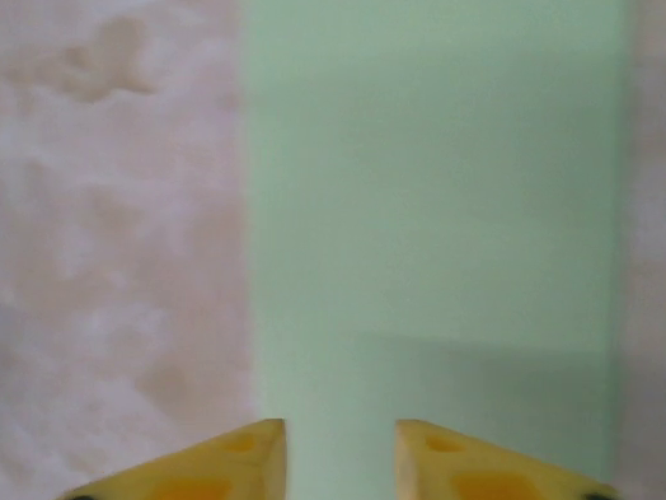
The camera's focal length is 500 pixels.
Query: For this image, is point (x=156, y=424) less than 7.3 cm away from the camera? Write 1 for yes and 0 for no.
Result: 0
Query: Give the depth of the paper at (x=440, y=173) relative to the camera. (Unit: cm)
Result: 12.3 cm
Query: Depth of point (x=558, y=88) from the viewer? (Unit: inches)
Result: 4.3 in
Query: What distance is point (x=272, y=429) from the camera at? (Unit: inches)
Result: 3.3 in
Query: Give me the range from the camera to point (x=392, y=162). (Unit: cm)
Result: 12.9 cm
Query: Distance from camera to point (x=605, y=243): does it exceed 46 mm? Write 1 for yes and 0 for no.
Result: 1
